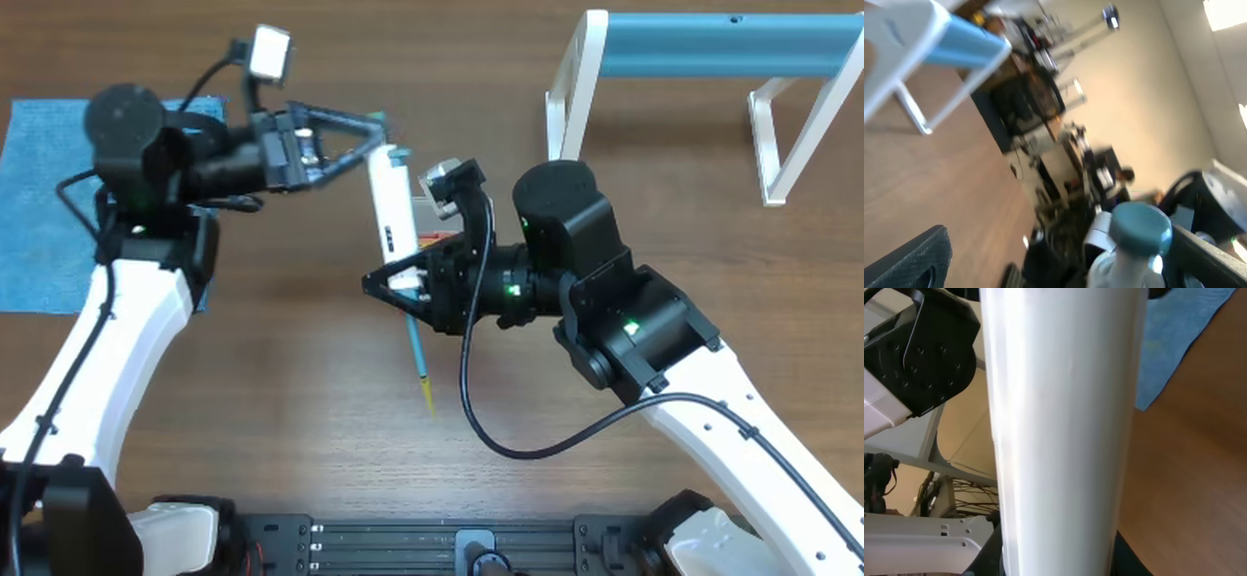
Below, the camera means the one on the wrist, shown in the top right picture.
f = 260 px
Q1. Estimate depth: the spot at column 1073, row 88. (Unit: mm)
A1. 3838 mm

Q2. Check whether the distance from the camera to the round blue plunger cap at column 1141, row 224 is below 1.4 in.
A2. no

